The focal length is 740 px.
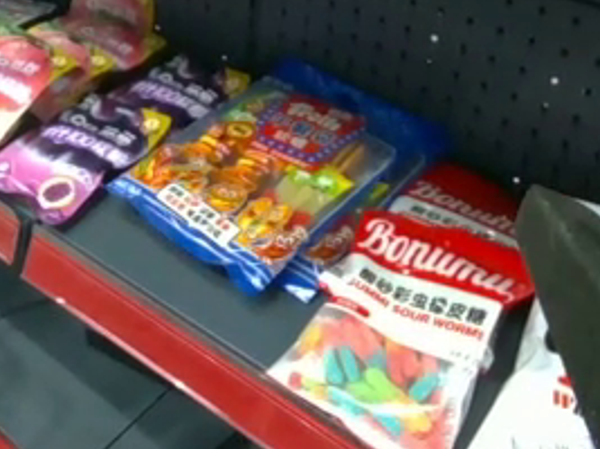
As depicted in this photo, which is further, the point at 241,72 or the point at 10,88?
the point at 241,72

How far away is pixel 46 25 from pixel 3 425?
499 mm

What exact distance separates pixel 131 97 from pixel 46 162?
4.77 inches

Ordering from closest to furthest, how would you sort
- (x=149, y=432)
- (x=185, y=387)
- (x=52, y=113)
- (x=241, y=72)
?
(x=185, y=387)
(x=52, y=113)
(x=241, y=72)
(x=149, y=432)

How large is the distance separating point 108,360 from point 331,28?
1.767 feet

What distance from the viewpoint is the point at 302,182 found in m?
0.59

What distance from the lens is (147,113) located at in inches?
26.40

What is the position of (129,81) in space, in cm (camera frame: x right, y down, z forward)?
(-17.1, -14.4, 73.7)

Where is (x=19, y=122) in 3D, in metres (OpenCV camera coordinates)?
(-0.255, -0.094, 0.651)

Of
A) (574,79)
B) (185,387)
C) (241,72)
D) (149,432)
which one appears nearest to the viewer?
(185,387)

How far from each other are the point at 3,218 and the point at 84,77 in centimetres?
18.1

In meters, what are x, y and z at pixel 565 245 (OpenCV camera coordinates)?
(0.039, 0.003, 0.121)

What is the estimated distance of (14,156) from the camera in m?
0.62

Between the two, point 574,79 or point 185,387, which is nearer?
point 185,387

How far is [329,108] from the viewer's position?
2.179ft

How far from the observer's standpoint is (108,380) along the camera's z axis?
950 mm

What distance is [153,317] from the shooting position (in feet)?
1.72

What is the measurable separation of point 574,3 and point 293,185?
23.2 centimetres

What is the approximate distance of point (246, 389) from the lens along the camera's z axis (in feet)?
1.61

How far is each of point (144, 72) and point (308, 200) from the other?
0.28 metres

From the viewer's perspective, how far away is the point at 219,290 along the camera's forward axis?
0.55 m

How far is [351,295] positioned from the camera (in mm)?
514

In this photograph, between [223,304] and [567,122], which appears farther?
[567,122]
